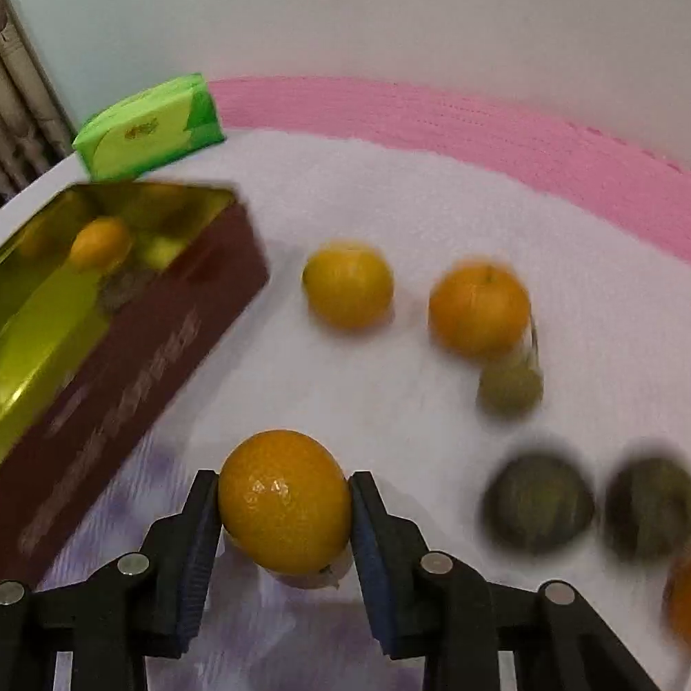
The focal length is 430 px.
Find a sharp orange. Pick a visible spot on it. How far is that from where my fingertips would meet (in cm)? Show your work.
Where the fingertips would meet: pixel (288, 490), depth: about 12.9 cm
Sharp orange: pixel (285, 500), depth: about 10.1 cm
Forward = object depth - fingertip depth = 10.1 - 12.9 = -2.8 cm
Right of the fingertips: about -0.1 cm
Down from the fingertips: about -0.5 cm
Distance = sqrt(forward^2 + right^2 + down^2) = sqrt((-2.8)^2 + (-0.1)^2 + (-0.5)^2) = 2.8 cm
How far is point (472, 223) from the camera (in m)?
0.22
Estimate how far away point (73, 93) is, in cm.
88.4
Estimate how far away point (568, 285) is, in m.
0.18
